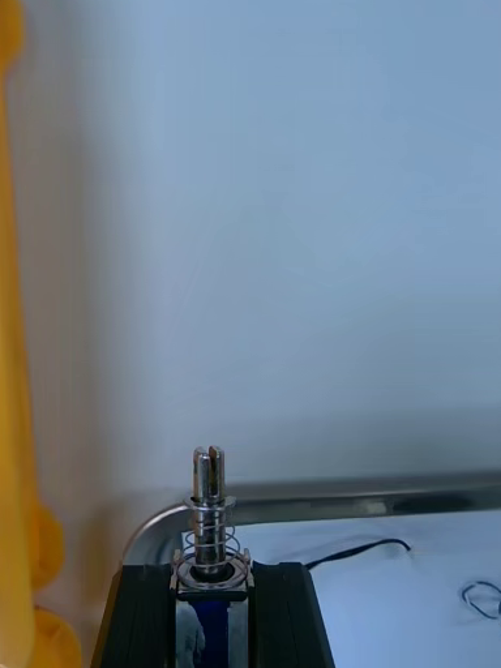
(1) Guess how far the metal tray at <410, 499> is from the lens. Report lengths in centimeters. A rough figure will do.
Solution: roughly 25 centimeters
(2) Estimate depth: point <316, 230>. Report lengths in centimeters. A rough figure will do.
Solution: roughly 25 centimeters
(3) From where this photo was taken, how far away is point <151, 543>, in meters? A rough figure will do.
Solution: roughly 0.22 meters
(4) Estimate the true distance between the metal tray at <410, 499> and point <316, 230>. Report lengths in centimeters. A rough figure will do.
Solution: roughly 14 centimeters
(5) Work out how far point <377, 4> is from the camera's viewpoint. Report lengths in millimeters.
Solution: roughly 236 millimeters
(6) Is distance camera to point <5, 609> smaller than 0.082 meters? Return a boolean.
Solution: false
